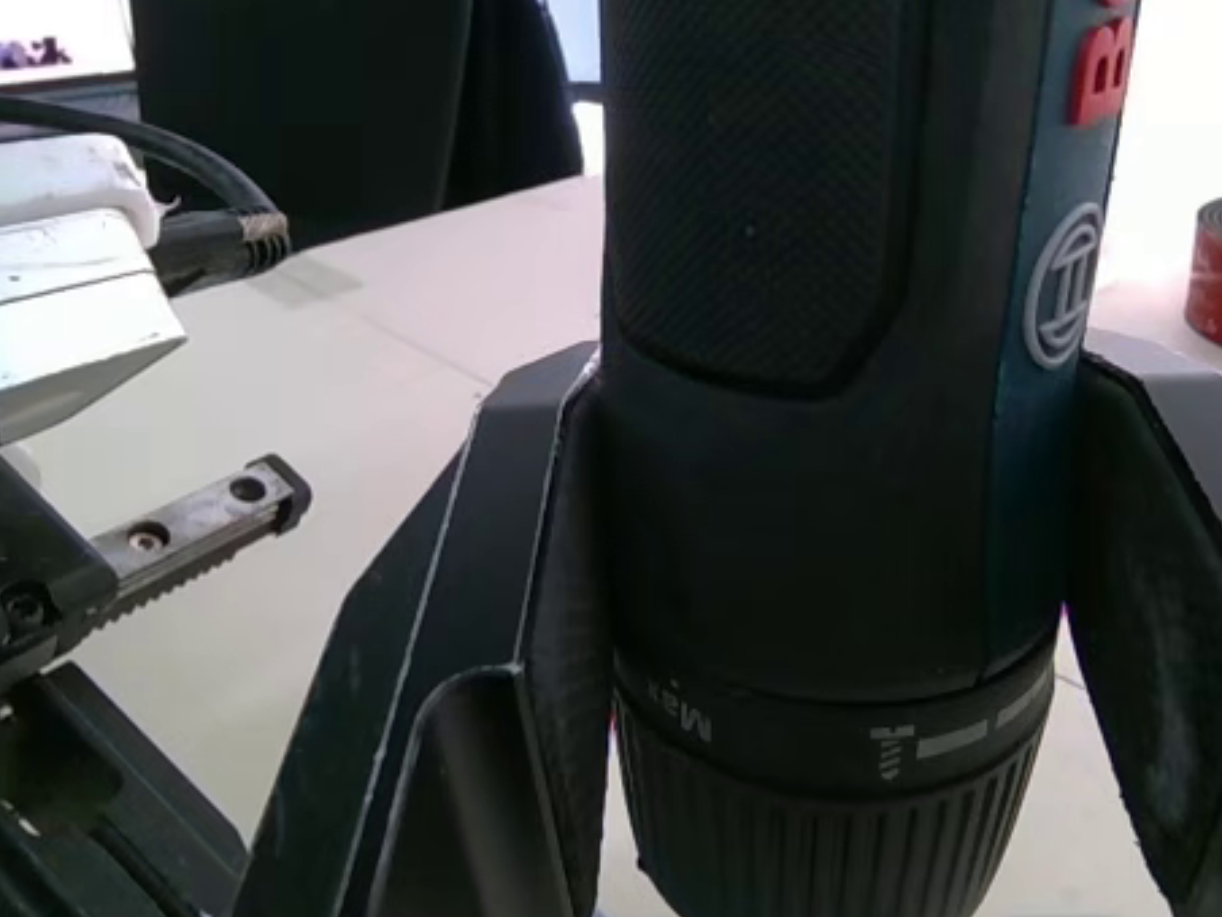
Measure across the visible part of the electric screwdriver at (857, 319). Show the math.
True span ≈ 3.4 cm
Endpoints: (604, 319), (1085, 319)
Apparent span = 1085 − 604 = 481 px
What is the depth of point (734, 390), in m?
0.072
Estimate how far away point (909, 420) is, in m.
0.069
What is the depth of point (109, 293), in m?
0.107
